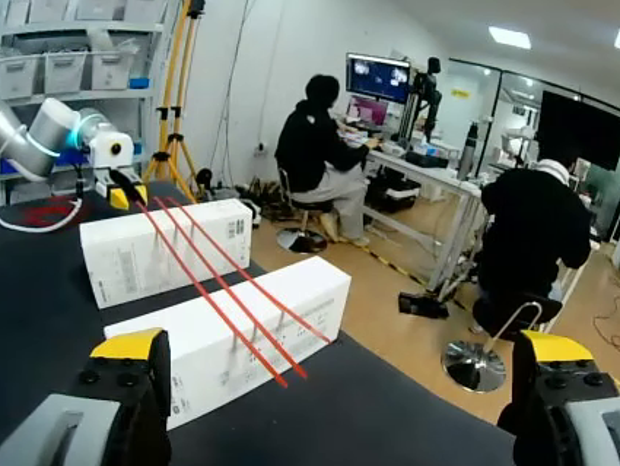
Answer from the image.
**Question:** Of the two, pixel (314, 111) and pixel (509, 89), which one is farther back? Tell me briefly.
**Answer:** Pixel (509, 89).

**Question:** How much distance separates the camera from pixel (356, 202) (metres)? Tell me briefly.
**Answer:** 2.07 m.

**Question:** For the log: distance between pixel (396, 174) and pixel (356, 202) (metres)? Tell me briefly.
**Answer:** Close to 1.36 m.

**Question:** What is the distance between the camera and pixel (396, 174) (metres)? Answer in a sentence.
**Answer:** It's about 3.21 m away.

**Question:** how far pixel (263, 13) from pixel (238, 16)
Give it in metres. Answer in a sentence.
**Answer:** That's roughly 0.28 m.

